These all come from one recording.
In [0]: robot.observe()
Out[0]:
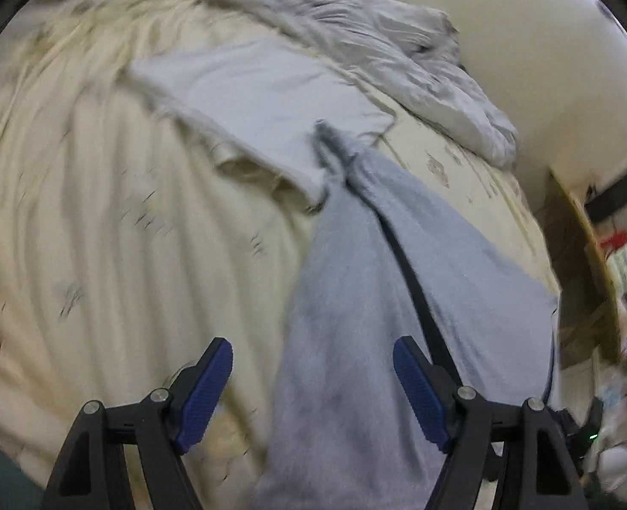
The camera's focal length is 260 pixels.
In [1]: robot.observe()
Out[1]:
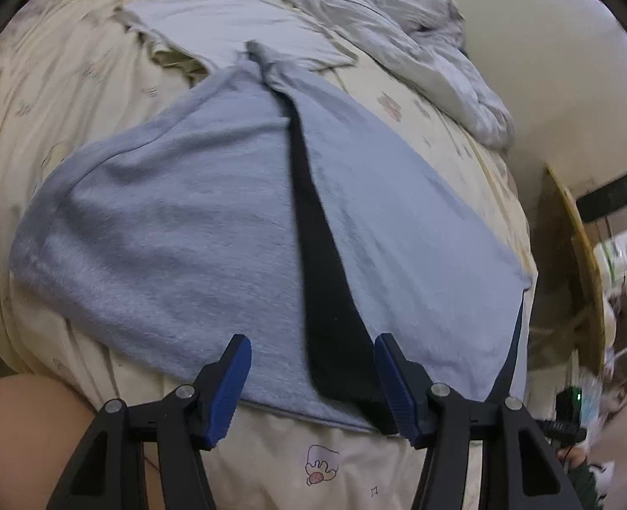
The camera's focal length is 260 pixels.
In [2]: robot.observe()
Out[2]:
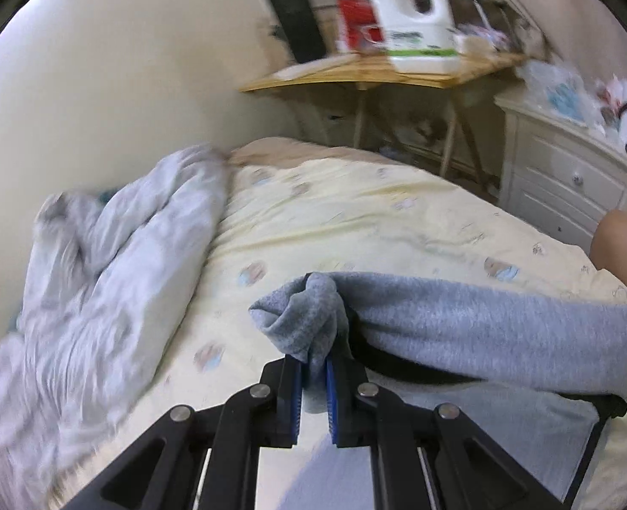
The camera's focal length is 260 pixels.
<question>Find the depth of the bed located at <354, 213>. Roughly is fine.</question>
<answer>About 47 cm.</answer>
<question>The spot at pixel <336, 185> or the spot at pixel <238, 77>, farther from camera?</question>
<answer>The spot at pixel <238, 77>, I'd say.</answer>
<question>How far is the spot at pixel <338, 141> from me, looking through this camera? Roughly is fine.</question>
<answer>It's about 122 cm away.</answer>
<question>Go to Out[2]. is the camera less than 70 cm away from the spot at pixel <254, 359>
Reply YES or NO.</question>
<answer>YES</answer>
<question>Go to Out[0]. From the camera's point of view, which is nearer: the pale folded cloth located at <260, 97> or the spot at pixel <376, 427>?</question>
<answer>The spot at pixel <376, 427> is nearer.</answer>
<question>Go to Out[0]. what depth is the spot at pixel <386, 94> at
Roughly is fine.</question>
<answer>53 cm.</answer>
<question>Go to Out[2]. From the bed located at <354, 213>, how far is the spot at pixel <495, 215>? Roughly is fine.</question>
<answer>Just about 26 cm.</answer>
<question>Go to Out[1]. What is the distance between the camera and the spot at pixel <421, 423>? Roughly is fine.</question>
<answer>It's about 6 cm away.</answer>
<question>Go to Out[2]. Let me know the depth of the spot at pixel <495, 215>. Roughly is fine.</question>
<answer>Roughly 37 cm.</answer>
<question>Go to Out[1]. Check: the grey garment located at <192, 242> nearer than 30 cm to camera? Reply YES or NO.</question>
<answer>YES</answer>
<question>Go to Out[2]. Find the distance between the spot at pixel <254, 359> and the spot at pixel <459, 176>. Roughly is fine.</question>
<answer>My estimate is 116 cm.</answer>
